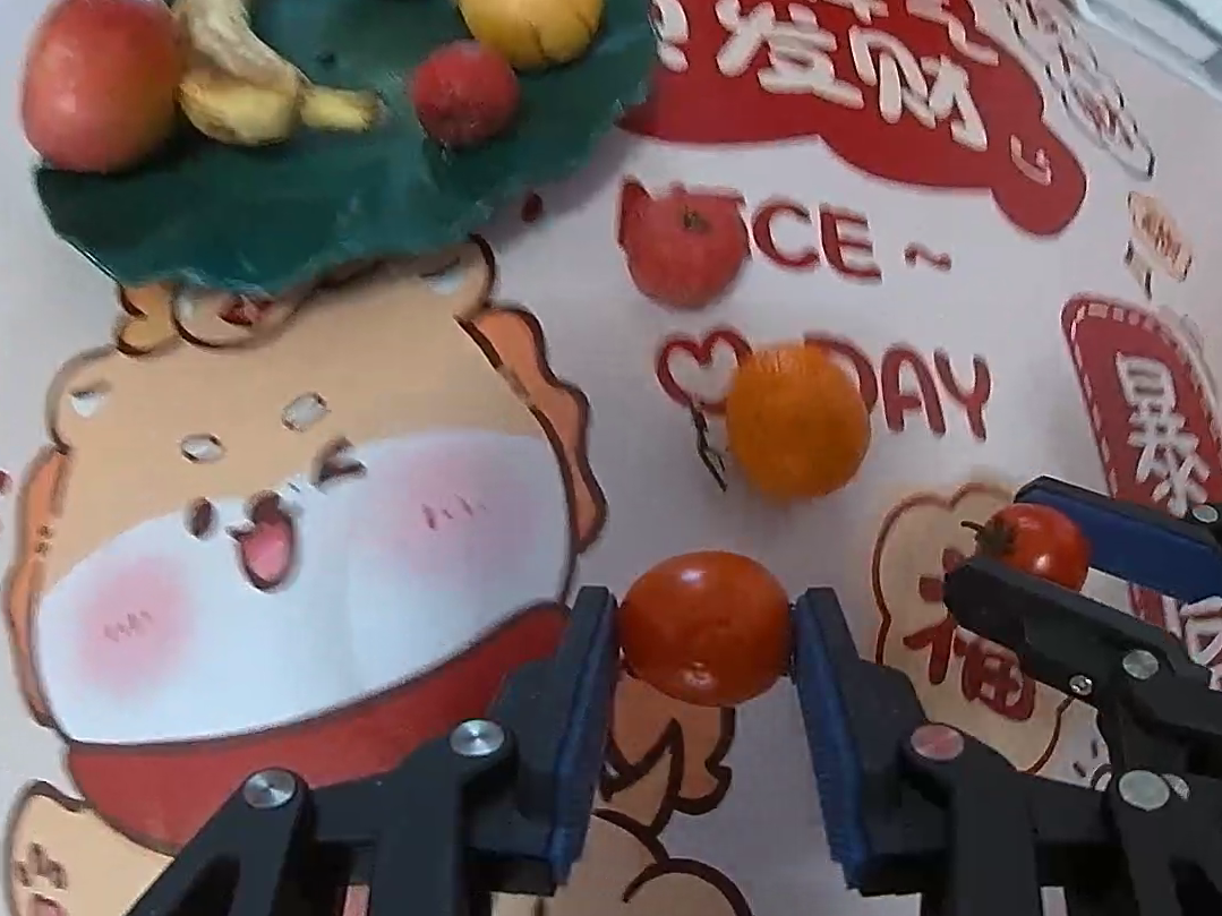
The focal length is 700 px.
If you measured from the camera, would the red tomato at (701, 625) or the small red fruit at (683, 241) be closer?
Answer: The red tomato
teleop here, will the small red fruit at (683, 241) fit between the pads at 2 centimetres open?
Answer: No
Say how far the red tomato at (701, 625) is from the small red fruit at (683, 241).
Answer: 4.3 inches
